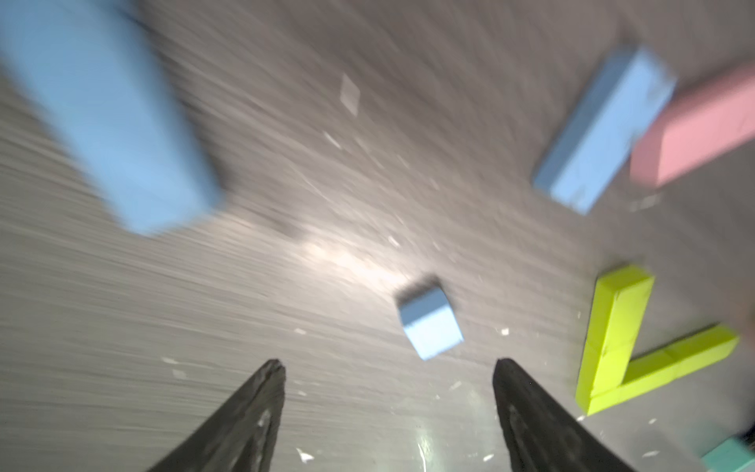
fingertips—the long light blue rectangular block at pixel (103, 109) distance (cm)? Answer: 12.0 cm
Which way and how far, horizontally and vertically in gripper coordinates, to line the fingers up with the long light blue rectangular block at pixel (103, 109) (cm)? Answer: left by 8.5 cm; up by 8.2 cm
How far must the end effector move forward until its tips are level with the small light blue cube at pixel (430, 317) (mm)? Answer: 45 mm
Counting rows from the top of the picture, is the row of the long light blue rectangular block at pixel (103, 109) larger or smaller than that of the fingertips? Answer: smaller
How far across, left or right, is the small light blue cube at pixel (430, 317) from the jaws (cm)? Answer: right by 2.5 cm
